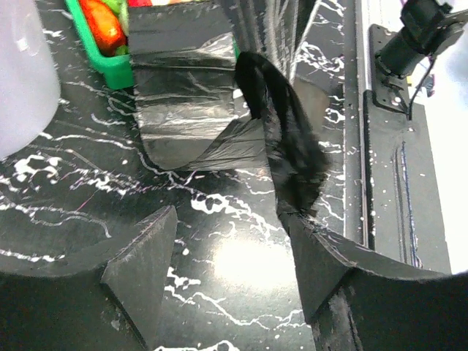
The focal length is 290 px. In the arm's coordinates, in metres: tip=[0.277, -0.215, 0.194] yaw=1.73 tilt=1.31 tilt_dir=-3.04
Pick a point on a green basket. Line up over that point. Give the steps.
Green basket: pixel (115, 69)
Spot straight below the gripper: (194, 265)
Error right in the picture ≈ -0.108 m
Error up in the picture ≈ 0.194 m
Picture right, in the arm's axes = (cos(yaw), sin(yaw)) = (cos(1.73), sin(1.73)) = (-0.159, 0.987)
Picture up, in the arm's axes = (-sin(yaw), cos(yaw)) = (-0.987, -0.159)
Move = error right · picture right + error up · picture up = -0.108 · (-0.159, 0.987) + 0.194 · (-0.987, -0.159) = (-0.174, -0.137) m
Goal = tip + move = (0.277, -0.215) + (-0.174, -0.137) = (0.103, -0.352) m
Length of the move = √((-0.174)² + (-0.137)²) = 0.221 m
Lined up before the move (within 0.02 m)? 0.221 ≥ 0.02, so no
